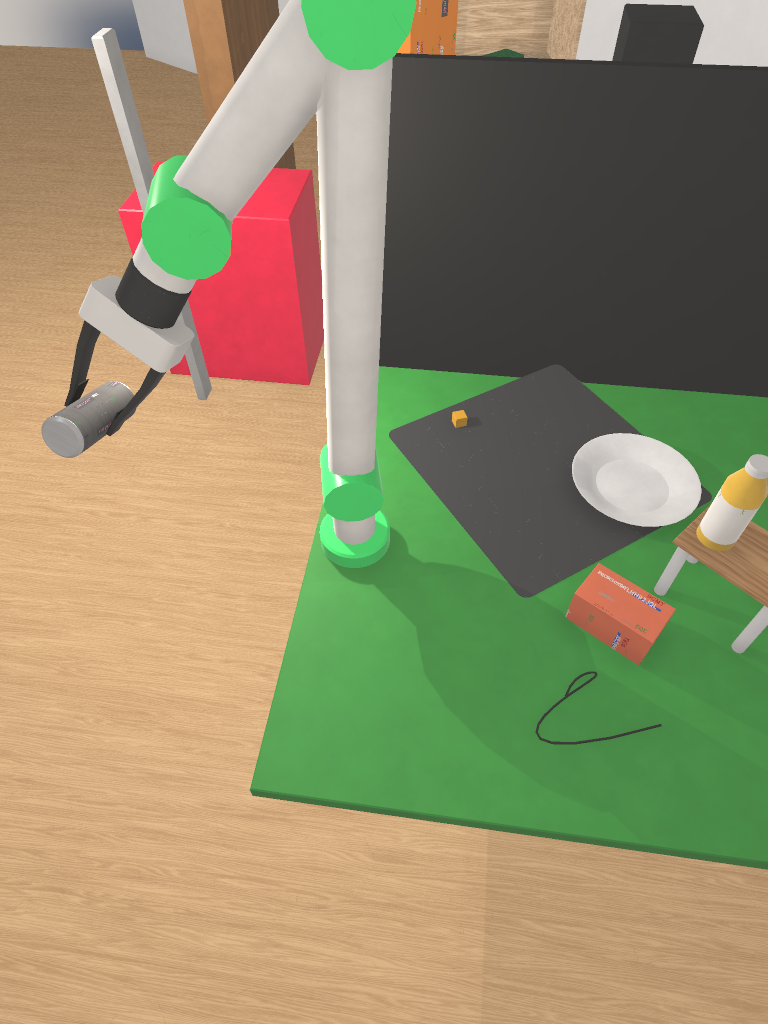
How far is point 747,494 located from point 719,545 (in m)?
0.10

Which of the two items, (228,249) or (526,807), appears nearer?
(228,249)

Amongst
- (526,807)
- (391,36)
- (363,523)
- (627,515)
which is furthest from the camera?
(627,515)

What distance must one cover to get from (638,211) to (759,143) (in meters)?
0.21

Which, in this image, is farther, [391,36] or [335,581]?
[335,581]

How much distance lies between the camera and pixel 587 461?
118.1 centimetres

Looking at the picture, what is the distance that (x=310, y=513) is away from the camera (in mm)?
2032

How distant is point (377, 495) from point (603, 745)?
45.3 cm

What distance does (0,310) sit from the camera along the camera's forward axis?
2.73 metres

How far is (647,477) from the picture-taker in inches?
46.03

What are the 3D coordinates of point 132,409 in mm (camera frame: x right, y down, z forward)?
(-308, -125, 807)

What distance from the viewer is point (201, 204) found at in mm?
631

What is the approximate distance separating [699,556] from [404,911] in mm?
969

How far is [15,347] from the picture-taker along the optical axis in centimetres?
256.9

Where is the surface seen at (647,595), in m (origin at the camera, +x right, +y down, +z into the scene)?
(0.376, 0.119, 0.941)

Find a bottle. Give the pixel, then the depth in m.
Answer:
(735, 505), 0.850 m

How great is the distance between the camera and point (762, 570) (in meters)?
0.90

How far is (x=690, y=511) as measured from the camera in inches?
43.02
